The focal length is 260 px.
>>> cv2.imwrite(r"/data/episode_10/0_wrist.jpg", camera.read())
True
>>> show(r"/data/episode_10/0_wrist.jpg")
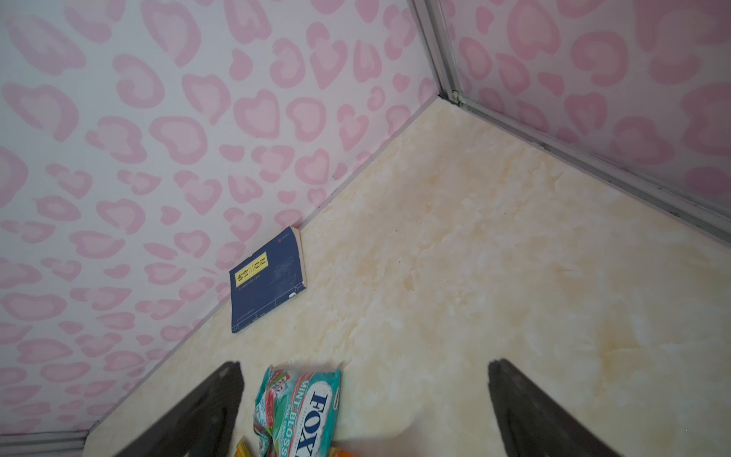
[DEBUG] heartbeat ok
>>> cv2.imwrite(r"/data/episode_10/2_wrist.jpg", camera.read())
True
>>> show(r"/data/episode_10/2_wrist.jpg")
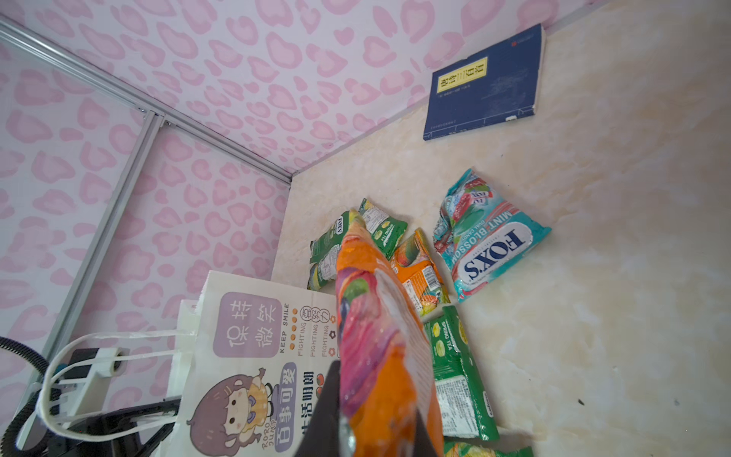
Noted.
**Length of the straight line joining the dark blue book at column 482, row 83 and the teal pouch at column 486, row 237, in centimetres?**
26.4

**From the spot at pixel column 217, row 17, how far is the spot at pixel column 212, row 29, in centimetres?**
3.1

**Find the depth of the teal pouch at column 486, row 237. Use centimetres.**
32.4

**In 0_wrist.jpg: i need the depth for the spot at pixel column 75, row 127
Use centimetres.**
33.6

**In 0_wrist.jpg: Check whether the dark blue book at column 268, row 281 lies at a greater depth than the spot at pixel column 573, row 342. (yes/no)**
Yes

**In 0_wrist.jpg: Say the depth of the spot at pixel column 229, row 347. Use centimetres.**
49.4

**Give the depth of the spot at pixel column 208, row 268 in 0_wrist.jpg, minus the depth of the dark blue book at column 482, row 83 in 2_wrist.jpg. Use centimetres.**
11.2

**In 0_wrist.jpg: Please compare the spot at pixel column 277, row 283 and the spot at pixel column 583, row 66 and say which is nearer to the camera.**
spot at pixel column 583, row 66

